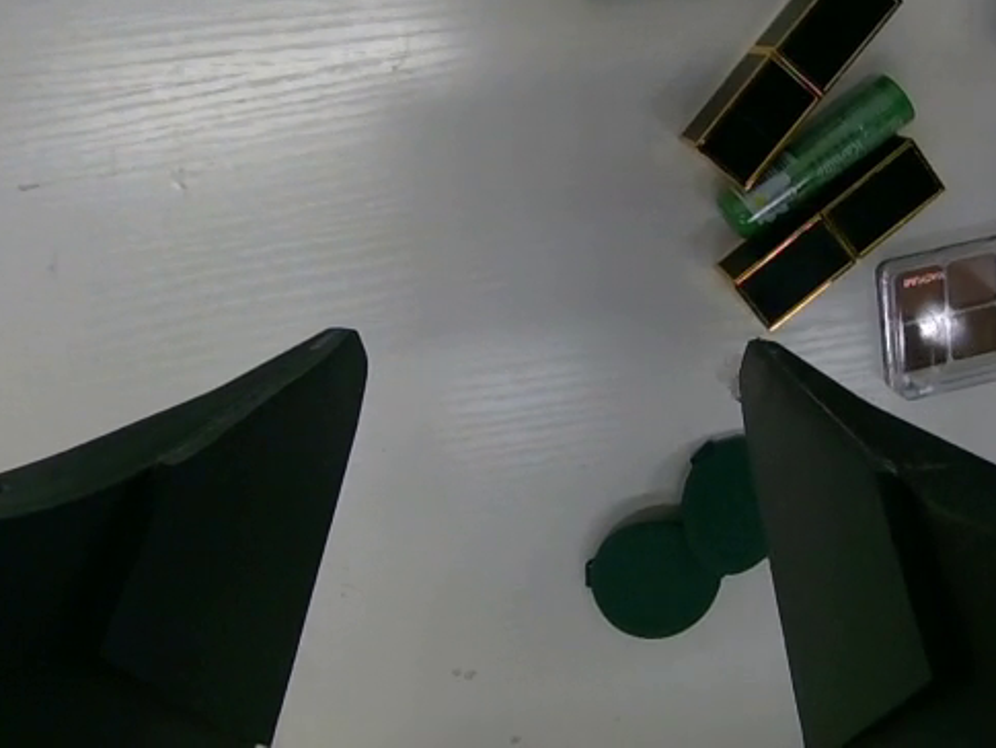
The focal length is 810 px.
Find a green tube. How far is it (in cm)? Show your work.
Pixel: (873, 109)
Opposite edges: (725, 218), (901, 89)
Apparent size = √((901 − 725)² + (218 − 89)²) = 218 px
Real size ≈ 6.8 cm
Distance from the camera = focal length × real size / apparent size = 810 × 6.8 / 218 = 25.3 cm
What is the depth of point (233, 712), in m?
0.093
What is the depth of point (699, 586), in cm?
30.8
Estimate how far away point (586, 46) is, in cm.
25.6
